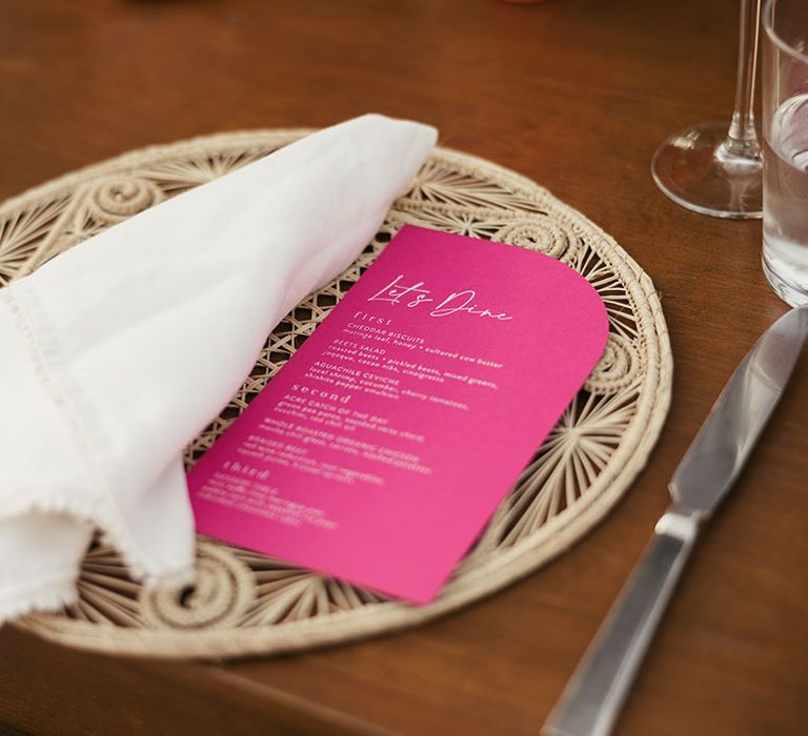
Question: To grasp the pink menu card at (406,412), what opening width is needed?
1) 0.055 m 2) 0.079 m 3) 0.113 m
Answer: 3)

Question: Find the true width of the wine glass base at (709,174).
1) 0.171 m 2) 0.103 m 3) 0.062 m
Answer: 3)

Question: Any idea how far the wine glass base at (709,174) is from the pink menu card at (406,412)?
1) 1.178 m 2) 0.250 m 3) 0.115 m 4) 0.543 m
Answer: 2)

